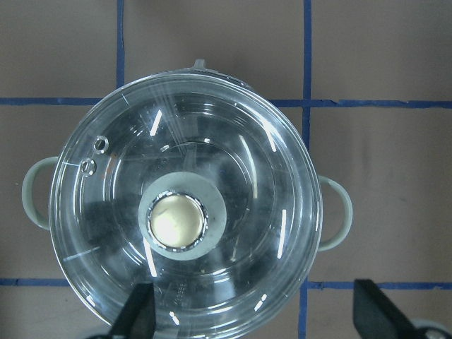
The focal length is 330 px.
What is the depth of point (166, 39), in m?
0.418
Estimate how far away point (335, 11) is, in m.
0.416
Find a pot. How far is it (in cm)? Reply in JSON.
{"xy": [186, 191], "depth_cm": 23.5}
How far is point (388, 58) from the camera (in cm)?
41.9
